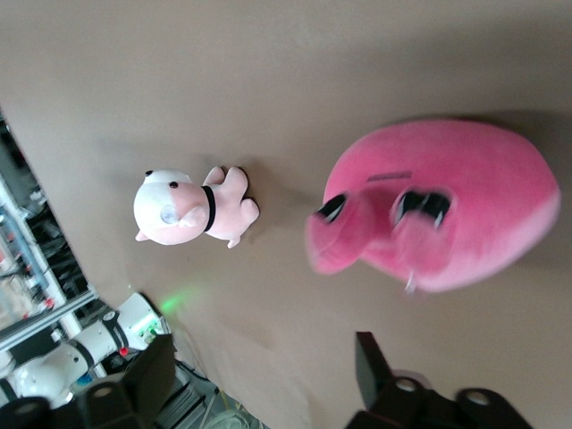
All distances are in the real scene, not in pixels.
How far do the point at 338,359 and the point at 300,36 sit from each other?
0.524 m

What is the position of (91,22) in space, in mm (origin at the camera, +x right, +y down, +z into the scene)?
(-384, -377, 669)

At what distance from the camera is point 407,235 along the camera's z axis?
0.201 metres

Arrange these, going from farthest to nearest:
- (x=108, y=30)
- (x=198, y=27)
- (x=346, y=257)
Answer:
(x=108, y=30) → (x=198, y=27) → (x=346, y=257)

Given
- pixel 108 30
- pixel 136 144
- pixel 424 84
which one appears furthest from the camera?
pixel 136 144

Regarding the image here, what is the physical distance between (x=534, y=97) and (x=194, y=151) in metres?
0.510

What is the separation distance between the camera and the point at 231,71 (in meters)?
0.488

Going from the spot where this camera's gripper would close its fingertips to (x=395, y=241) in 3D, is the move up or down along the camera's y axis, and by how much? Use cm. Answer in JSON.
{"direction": "up", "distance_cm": 4.4}

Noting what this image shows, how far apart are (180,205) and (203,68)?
0.216m

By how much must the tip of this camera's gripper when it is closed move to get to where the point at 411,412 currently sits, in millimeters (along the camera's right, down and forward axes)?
(45, -6, -70)

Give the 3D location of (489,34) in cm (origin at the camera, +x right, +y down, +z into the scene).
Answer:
(16.8, -15.1, 28.6)

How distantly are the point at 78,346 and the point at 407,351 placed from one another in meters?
0.976

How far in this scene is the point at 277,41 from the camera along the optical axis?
16.51 inches

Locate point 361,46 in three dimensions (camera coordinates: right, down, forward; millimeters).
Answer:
(76, -176, 357)

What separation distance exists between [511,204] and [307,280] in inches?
15.19

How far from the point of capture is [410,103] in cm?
35.0

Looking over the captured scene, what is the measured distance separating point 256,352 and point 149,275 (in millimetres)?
455

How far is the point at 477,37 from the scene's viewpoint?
29.1 centimetres

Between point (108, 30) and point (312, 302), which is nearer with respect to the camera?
point (312, 302)

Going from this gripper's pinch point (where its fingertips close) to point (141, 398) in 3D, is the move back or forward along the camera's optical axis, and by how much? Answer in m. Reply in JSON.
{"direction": "back", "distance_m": 0.047}

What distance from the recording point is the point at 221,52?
48.4 centimetres

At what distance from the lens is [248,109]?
1.633 feet

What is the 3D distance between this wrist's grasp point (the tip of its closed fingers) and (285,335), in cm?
56.9

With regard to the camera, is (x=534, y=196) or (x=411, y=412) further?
(x=534, y=196)

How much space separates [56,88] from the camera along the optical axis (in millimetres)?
921

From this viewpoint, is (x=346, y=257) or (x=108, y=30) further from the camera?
(x=108, y=30)

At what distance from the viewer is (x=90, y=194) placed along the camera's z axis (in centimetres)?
110.9
